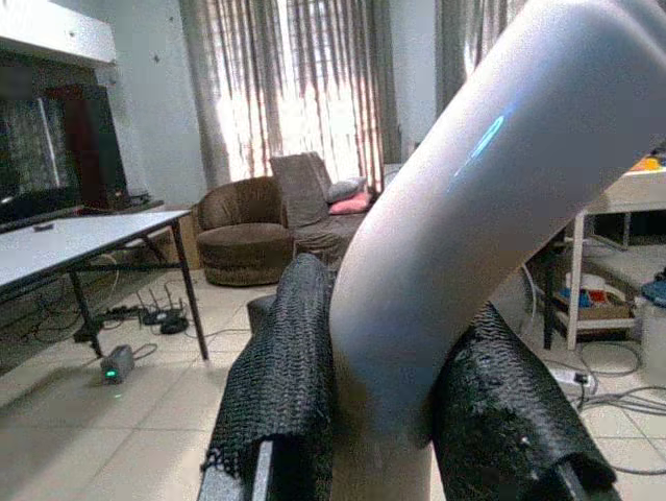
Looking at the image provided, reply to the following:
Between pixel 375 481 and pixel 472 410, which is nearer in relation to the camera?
pixel 472 410

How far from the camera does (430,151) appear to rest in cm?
6.4

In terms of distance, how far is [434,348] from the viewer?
64 millimetres

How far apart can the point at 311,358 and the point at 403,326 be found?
0.048 ft

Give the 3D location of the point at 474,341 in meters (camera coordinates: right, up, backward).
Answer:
(0.022, -0.014, -0.066)

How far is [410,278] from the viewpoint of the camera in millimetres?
61

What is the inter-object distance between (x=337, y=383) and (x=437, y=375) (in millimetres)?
16

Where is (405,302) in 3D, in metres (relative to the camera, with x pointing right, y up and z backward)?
(0.011, -0.008, -0.062)

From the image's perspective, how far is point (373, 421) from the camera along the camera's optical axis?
0.231 ft

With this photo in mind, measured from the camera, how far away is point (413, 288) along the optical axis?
6.1 cm

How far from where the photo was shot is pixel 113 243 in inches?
47.59

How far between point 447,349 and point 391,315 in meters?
0.011

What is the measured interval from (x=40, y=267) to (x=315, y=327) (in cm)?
115.2

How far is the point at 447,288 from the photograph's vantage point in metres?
0.061

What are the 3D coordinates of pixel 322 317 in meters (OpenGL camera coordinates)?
(-0.002, -0.012, -0.073)

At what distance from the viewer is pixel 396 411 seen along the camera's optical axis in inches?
2.73

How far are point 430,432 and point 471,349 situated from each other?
18 mm

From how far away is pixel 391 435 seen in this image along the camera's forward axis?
72 mm
